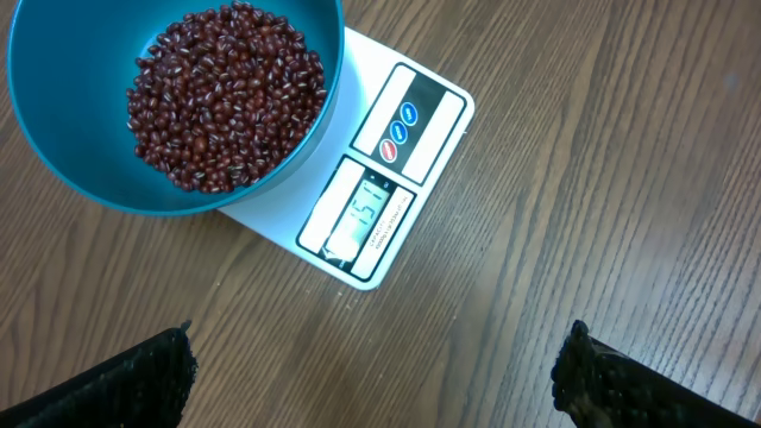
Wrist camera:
| EE-frame delta to the teal bowl at (71, 178) (cm) | left: 14.4; up: 0.9; forward: 9.6 |
| sideways offset of the white scale at (446, 119) from fingertips (cm) | right: 4.3 |
| tool-frame up/down offset to the white scale at (446, 119) (cm) | up: 1.6 |
| the display at (363, 214) side relative to gripper (left/right) | left |
